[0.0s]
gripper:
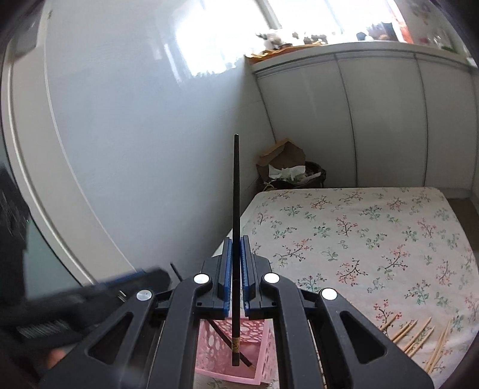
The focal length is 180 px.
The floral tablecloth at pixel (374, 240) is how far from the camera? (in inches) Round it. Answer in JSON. {"estimate_in": 11}
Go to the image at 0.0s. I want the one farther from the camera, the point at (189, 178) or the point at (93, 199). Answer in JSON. {"estimate": "point at (189, 178)"}
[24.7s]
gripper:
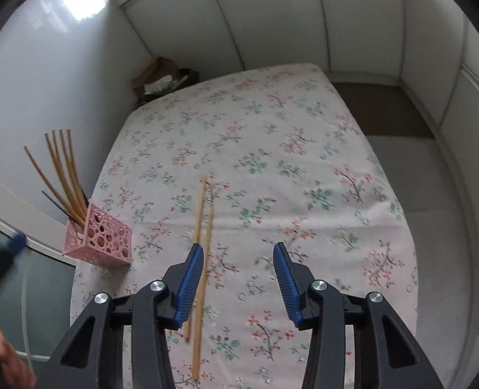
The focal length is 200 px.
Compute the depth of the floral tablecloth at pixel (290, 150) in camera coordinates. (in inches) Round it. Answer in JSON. {"estimate_in": 11}
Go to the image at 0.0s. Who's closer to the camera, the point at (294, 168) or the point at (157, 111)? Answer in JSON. {"estimate": "point at (157, 111)"}
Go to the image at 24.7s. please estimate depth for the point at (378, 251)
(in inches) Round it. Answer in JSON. {"estimate_in": 7}
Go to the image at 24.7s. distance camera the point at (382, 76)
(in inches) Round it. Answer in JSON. {"estimate_in": 25}
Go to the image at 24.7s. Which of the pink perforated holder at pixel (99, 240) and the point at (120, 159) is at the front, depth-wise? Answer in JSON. {"estimate": "pink perforated holder at pixel (99, 240)"}
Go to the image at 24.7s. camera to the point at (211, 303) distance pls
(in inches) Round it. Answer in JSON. {"estimate_in": 8}
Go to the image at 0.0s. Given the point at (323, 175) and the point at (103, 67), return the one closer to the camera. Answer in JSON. {"estimate": "point at (103, 67)"}
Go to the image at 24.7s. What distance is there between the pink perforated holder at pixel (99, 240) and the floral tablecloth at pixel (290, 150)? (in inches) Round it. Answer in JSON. {"estimate_in": 12}
